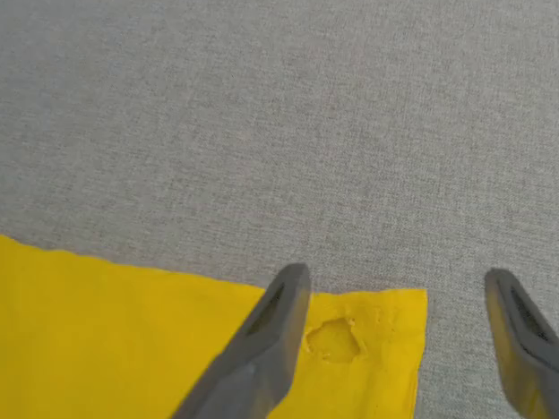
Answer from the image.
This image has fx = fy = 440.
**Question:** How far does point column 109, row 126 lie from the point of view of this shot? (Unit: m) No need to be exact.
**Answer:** 0.23 meters

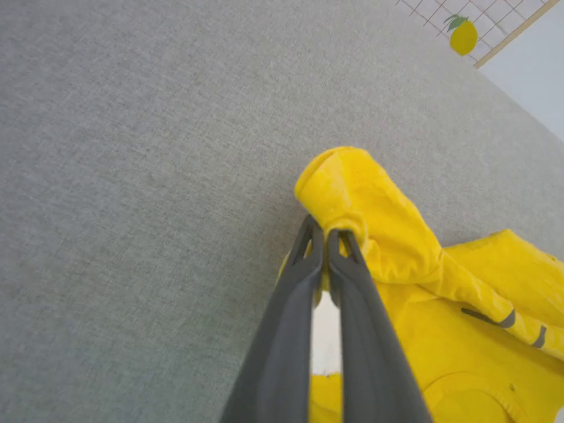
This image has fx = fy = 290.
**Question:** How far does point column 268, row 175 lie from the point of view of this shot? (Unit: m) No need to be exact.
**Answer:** 0.18 meters

